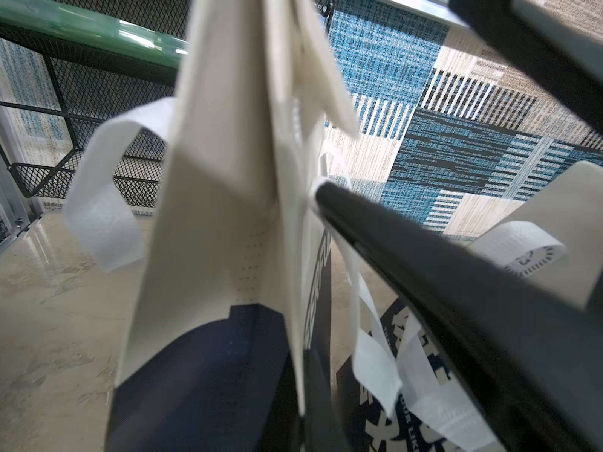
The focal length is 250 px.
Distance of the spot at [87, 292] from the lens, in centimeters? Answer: About 32.3 centimeters.
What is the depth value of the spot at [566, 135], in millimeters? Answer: About 543 millimeters.
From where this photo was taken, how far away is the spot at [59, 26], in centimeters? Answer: About 19.7 centimeters.
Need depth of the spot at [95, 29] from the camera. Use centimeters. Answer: About 20.3 centimeters.
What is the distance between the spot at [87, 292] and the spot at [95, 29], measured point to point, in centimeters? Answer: About 27.6 centimeters.
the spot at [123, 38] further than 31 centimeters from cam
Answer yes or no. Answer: No.
